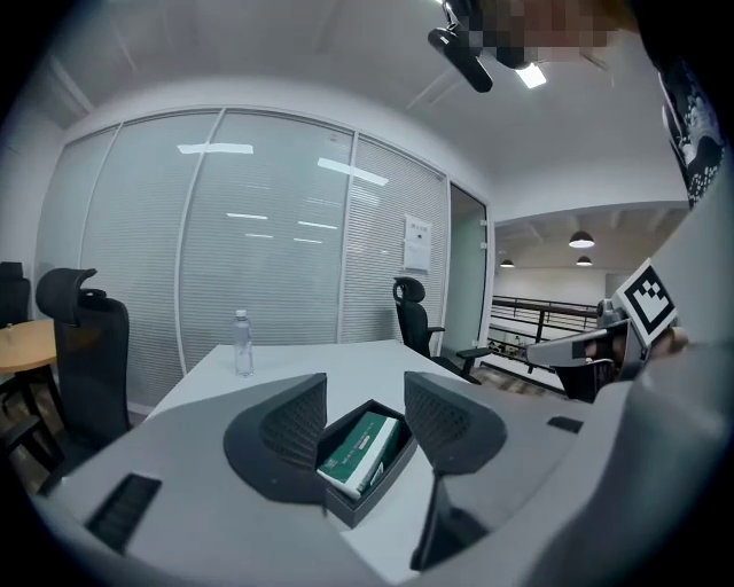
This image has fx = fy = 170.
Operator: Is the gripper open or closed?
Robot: It's open.
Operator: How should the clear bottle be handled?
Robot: Grip it gently, keeping it upright.
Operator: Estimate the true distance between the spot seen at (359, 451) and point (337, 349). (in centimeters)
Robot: 65.3 centimetres
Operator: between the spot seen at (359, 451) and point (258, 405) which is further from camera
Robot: the spot seen at (359, 451)
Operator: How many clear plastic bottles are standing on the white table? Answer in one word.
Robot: One
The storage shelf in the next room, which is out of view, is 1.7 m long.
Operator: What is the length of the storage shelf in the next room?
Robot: 1.7 m
